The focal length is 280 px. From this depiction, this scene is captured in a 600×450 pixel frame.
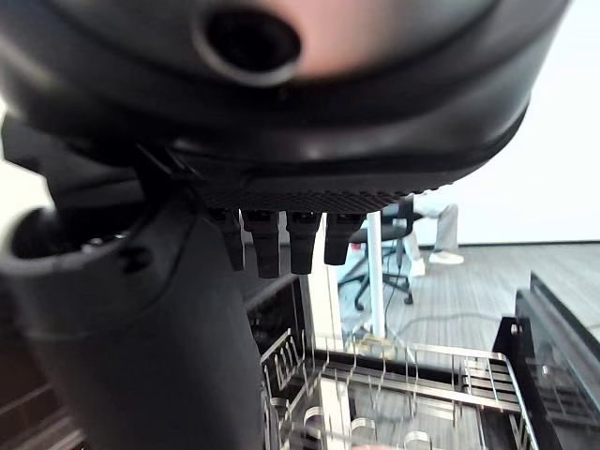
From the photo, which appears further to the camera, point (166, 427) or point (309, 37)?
point (166, 427)

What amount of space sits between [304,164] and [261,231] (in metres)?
0.088

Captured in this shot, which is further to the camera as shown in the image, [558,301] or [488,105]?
[558,301]

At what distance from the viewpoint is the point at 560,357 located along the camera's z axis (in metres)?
0.294

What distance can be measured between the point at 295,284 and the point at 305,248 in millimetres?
350

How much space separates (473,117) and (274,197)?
4.8cm

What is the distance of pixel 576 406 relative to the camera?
0.822 ft

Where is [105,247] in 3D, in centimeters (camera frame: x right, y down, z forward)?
(-3.3, 0.2, 4.8)

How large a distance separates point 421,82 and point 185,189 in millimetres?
52

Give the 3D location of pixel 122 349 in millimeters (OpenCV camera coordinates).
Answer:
(-34, 22, 54)

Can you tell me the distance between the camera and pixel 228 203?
0.081 m

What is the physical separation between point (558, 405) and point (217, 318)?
38.3 cm

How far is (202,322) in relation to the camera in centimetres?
6.5

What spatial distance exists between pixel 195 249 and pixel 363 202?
0.049 m

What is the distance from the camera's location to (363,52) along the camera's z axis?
4.4 cm

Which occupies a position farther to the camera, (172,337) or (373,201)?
(373,201)

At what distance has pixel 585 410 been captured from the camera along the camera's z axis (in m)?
0.236

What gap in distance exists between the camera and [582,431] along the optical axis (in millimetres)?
234

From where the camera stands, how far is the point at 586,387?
0.243m

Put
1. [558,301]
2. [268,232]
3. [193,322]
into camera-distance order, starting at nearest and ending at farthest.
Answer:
[193,322] < [268,232] < [558,301]

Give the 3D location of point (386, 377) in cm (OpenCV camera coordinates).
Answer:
(15.5, 25.2, 50.1)

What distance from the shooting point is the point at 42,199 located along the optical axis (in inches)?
7.30

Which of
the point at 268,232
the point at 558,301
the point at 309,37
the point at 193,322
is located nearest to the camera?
the point at 309,37
